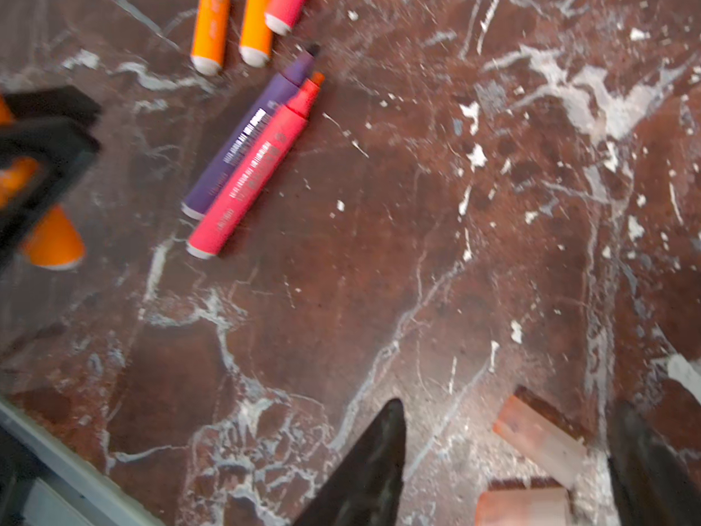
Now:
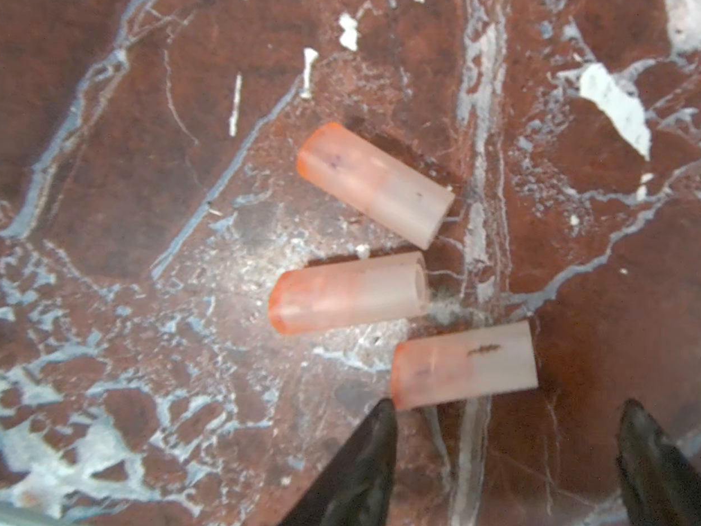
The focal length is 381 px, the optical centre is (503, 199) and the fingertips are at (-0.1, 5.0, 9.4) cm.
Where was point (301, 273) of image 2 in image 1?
[490, 497]
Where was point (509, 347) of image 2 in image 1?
out of view
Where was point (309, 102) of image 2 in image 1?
[494, 375]
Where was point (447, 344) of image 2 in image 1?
out of view
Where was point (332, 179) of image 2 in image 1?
[511, 436]
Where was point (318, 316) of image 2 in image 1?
out of view
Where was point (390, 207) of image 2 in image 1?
[546, 458]
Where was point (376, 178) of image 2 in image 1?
[537, 438]
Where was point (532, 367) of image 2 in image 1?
out of view
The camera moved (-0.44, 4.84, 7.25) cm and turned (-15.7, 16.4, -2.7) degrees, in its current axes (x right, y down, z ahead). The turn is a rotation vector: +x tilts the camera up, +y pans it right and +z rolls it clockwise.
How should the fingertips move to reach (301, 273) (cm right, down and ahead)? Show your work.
Same point in image 1: (490, 497)
Lens distortion: small, but non-square pixels can throw off triangulation
Depth ≈ 9.7 cm
Right of the camera ≈ -5.1 cm
Down from the camera ≈ 1.7 cm
From the fingertips = (right, down, depth) - fingertips = (-5.1, 1.7, 9.7) - (-0.1, 5.0, 9.4) = (-5.0, -3.3, 0.3) cm
Between the fingers? no
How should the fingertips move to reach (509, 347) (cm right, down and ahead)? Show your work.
Same point in image 1: out of view, so can't triangulate
Depth ≈ 9.6 cm
Right of the camera ≈ 0.2 cm
Down from the camera ≈ 3.5 cm
From the fingertips = (right, down, depth) - fingertips = (0.2, 3.5, 9.6) - (-0.1, 5.0, 9.4) = (0.3, -1.5, 0.2) cm
Between the fingers? maybe
